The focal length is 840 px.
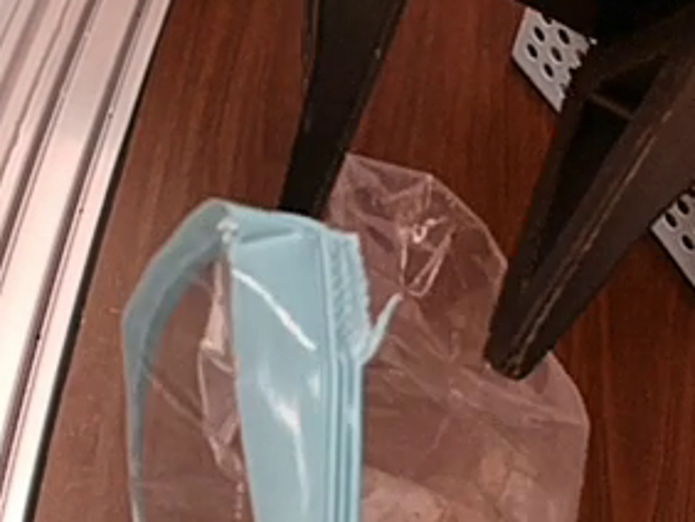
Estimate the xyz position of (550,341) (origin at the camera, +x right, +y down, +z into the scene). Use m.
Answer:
(0.033, 0.013, 0.132)

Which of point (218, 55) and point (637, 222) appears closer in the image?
point (637, 222)

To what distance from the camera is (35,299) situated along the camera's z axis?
37.8 cm

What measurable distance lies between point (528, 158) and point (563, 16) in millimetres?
280

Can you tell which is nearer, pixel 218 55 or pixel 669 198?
pixel 669 198

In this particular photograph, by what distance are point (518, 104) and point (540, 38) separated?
0.136 feet

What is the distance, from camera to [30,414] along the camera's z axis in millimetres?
356

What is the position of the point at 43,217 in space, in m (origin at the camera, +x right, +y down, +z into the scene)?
(-0.150, -0.022, 0.395)

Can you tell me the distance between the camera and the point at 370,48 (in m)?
0.12

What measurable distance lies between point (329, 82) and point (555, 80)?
341mm

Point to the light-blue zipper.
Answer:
[284, 419]

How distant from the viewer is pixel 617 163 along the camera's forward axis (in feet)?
0.41

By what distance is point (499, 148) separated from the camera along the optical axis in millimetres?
439

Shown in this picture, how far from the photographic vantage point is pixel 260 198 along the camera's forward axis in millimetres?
412

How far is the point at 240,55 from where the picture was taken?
1.460 ft

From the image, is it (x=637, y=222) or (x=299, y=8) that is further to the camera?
(x=299, y=8)

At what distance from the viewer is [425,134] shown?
1.435ft

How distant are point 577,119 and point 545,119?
304mm
